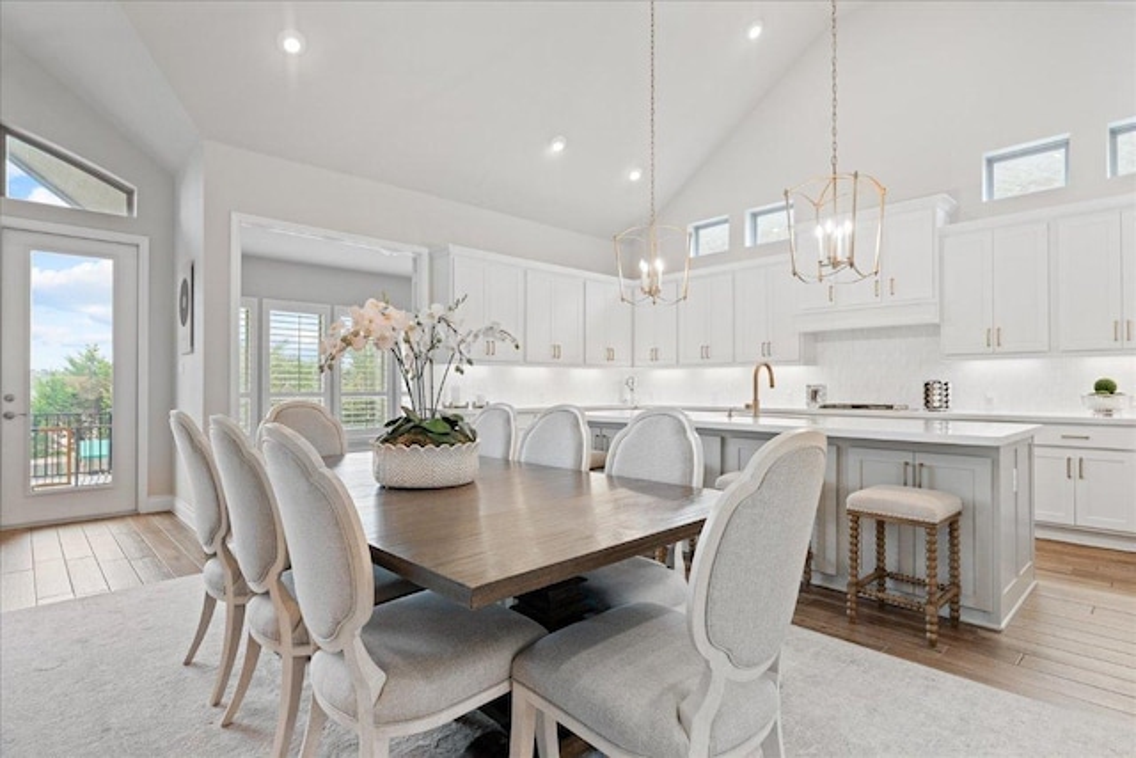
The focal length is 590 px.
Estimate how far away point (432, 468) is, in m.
2.188
